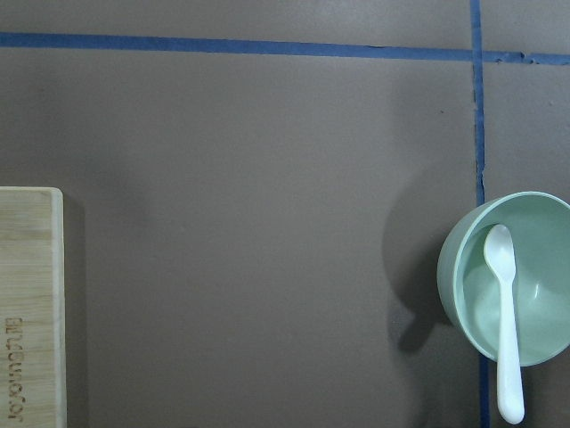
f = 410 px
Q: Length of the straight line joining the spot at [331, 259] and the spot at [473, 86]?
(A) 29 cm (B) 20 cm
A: B
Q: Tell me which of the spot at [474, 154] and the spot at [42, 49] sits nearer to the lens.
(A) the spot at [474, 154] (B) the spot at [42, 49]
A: B
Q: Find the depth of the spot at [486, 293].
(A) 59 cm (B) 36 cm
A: B
